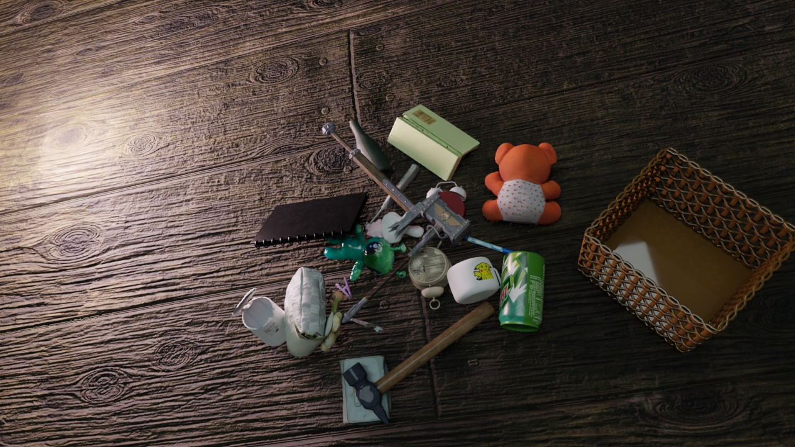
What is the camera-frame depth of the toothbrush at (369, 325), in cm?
111.0
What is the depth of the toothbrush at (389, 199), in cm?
128.8
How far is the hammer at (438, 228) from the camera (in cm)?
115.9
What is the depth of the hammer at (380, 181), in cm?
125.7
